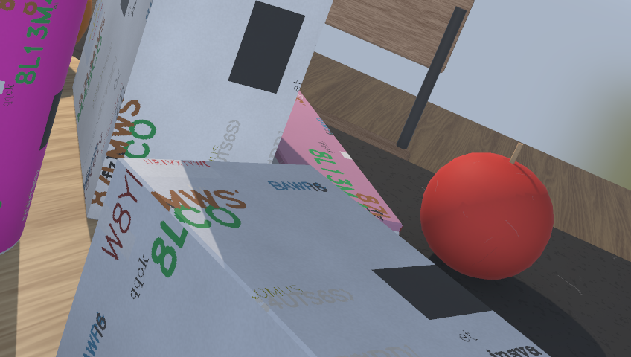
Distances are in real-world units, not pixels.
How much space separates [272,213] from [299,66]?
11.7cm

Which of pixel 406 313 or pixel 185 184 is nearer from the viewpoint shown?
pixel 406 313

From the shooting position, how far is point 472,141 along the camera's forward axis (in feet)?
14.334

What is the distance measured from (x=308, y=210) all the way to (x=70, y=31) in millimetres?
94

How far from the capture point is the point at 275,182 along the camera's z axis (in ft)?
0.849

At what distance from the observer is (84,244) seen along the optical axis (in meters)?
0.327

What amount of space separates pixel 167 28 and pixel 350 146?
248 mm

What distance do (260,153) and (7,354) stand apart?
0.133m

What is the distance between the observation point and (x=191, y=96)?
1.098ft

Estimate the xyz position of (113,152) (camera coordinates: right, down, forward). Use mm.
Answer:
(-77, -10, 336)

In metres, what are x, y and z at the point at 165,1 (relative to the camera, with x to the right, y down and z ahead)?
(-0.054, -0.063, 0.316)

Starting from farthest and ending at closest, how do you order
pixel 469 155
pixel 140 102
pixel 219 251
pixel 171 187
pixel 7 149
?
1. pixel 469 155
2. pixel 140 102
3. pixel 7 149
4. pixel 171 187
5. pixel 219 251

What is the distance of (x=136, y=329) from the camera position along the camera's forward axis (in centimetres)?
22.7

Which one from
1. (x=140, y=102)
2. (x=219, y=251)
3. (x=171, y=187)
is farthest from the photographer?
(x=140, y=102)

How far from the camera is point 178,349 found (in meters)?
0.214

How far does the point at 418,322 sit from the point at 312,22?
157 mm

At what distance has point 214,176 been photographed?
0.246 metres

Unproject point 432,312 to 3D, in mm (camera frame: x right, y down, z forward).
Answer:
(29, 33, 219)

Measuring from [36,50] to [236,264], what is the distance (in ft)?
0.339

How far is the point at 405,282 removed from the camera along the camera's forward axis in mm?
229

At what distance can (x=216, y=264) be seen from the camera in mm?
204

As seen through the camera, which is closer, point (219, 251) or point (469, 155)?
point (219, 251)

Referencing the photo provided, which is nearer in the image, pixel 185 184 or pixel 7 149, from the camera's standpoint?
pixel 185 184
